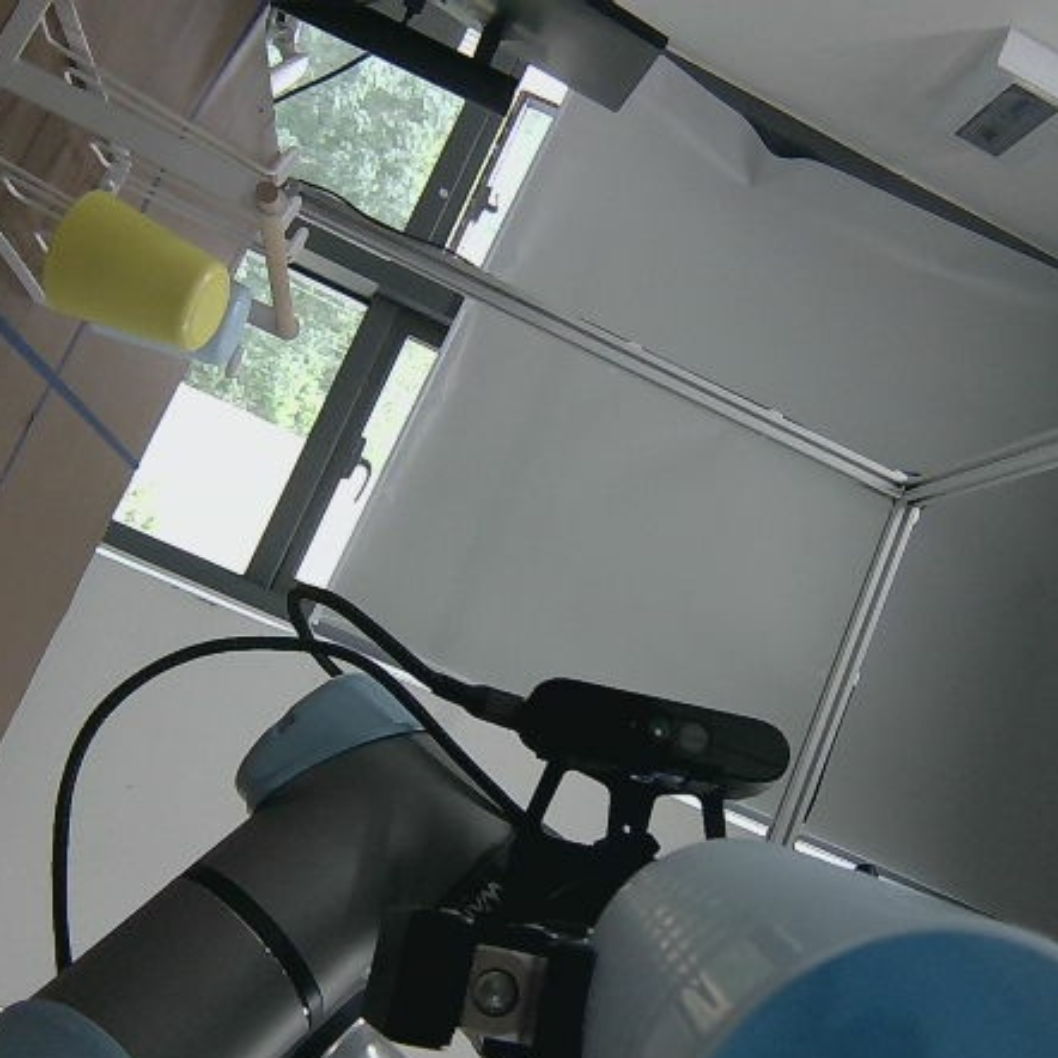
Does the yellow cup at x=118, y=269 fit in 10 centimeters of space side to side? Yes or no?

Yes

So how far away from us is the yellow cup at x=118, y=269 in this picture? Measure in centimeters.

Approx. 63.3 centimeters

